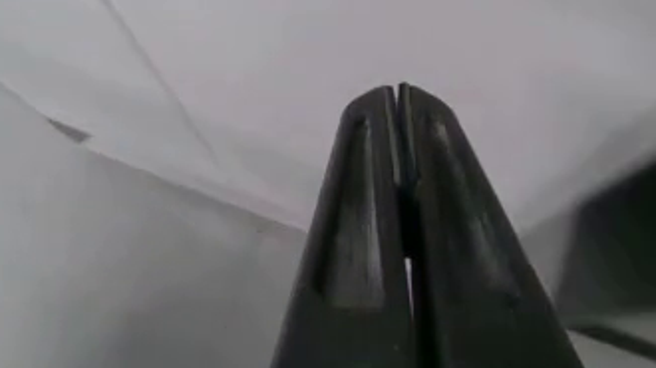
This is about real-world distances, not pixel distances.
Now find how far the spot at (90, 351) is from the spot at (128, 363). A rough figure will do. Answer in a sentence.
The spot at (128, 363) and the spot at (90, 351) sit about 57 millimetres from each other.
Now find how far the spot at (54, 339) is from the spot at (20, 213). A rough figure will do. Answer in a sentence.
The spot at (20, 213) and the spot at (54, 339) sit about 186 millimetres from each other.
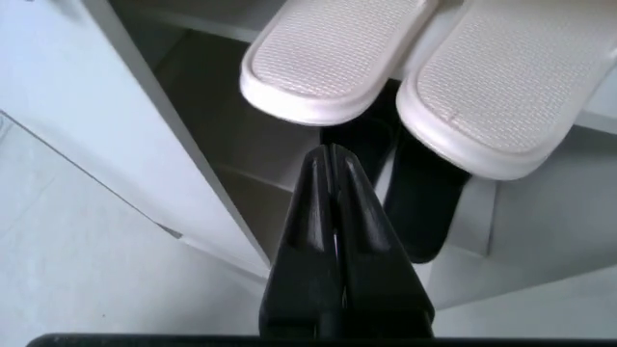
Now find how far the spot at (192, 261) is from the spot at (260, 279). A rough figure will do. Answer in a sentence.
The spot at (260, 279) and the spot at (192, 261) sit about 174 millimetres from each other.
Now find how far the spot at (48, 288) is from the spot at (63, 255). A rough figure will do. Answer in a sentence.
The spot at (63, 255) and the spot at (48, 288) sit about 79 millimetres from each other.
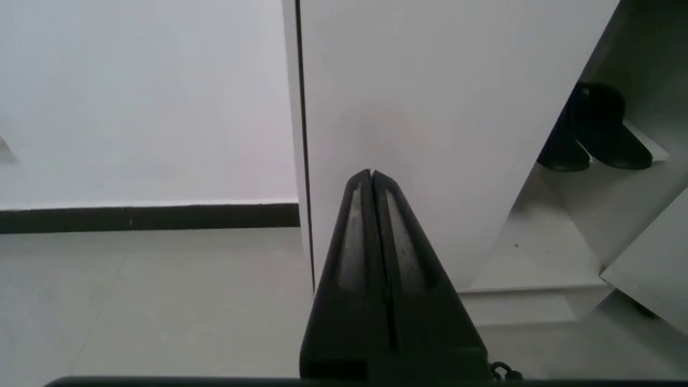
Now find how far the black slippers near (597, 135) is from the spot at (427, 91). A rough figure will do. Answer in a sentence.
The spot at (427, 91) and the black slippers near (597, 135) sit about 338 millimetres from each other.
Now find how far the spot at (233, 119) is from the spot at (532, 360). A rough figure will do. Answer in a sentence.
The spot at (532, 360) and the spot at (233, 119) sit about 705 millimetres from each other.
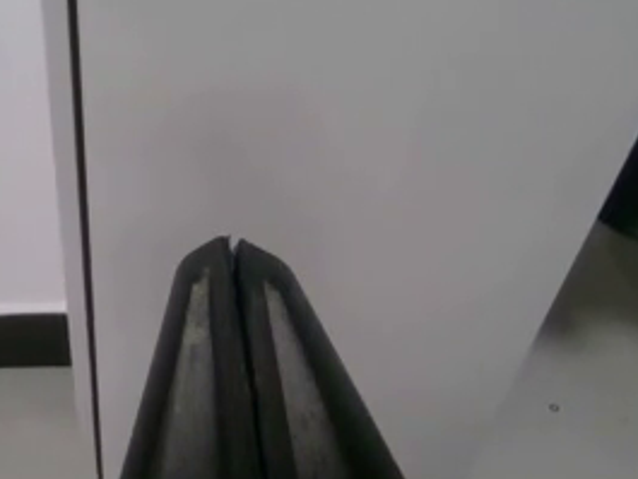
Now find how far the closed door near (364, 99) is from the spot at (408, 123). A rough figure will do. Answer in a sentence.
The spot at (408, 123) and the closed door near (364, 99) sit about 24 millimetres from each other.
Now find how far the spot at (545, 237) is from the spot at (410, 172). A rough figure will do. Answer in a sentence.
The spot at (410, 172) and the spot at (545, 237) sit about 89 millimetres from each other.
